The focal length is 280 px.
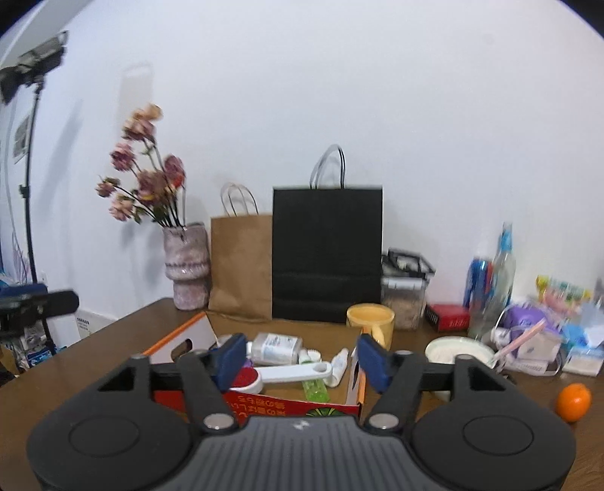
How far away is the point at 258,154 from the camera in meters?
0.73

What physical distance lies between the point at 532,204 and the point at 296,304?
0.71 m

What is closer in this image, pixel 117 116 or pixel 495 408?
pixel 495 408

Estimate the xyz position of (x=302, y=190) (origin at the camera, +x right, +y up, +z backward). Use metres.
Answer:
(-0.002, 0.184, -0.620)

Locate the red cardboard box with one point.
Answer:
[295,410]

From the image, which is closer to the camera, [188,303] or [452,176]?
[452,176]

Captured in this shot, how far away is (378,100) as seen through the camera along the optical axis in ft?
2.02

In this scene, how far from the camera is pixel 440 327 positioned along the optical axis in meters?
0.60

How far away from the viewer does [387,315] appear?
0.55m

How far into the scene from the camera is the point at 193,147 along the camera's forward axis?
2.514 feet

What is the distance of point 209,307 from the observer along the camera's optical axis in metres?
0.78

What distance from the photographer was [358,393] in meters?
0.32

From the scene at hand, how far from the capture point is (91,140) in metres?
0.87

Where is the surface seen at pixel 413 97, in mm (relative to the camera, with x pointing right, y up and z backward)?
(287, 456, -589)

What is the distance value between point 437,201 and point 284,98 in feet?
1.64

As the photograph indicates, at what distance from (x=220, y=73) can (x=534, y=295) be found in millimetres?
1162

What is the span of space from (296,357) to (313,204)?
1.089ft

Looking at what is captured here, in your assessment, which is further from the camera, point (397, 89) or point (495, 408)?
point (397, 89)
